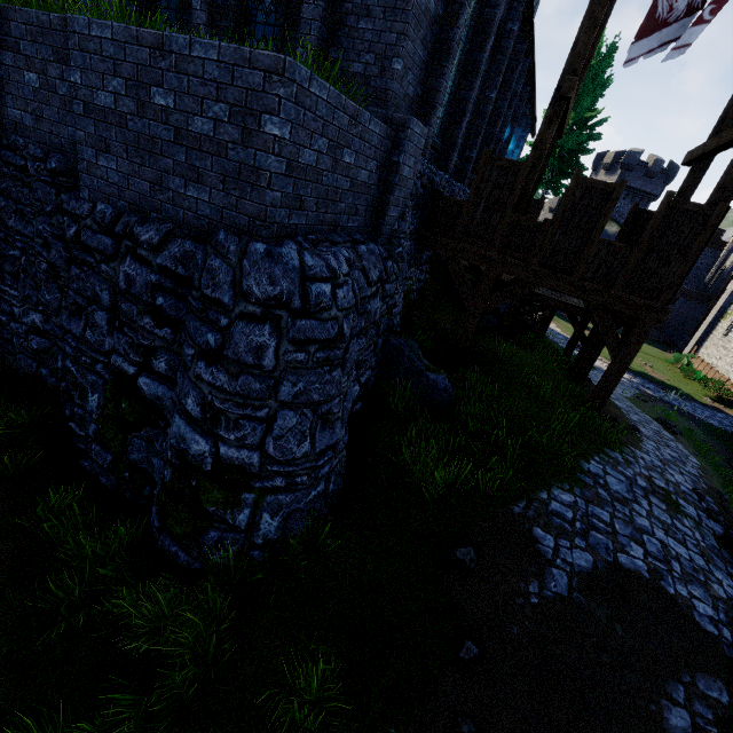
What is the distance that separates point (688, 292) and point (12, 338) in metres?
52.8

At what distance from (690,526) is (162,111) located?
1070cm

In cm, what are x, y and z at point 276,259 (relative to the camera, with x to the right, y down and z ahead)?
(-109, -130, 444)

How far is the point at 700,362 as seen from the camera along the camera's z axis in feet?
105

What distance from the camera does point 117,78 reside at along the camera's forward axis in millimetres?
4754

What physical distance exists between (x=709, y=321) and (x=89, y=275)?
44.6 meters

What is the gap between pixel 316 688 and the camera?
3.80 meters

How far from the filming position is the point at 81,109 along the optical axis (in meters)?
5.16

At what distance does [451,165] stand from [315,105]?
9.02 metres

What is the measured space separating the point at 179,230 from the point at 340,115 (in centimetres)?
273

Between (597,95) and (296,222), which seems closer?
(296,222)

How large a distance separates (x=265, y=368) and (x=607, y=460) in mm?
7073

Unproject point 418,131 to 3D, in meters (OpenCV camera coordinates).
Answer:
(0.98, -4.44, 6.92)

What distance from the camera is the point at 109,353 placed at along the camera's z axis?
5.87m

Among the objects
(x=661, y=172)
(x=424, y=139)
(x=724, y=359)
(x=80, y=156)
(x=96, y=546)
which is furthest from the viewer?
(x=661, y=172)

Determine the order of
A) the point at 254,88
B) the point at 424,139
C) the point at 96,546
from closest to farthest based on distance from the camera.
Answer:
1. the point at 254,88
2. the point at 96,546
3. the point at 424,139

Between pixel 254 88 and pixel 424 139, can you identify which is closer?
pixel 254 88

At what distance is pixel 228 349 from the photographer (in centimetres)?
445

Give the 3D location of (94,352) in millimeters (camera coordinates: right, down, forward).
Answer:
(-4476, -236, 6031)

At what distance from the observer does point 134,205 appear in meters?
5.31

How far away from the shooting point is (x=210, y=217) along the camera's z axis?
4.83 meters

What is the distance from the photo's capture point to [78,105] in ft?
17.0

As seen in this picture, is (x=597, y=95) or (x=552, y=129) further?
(x=597, y=95)
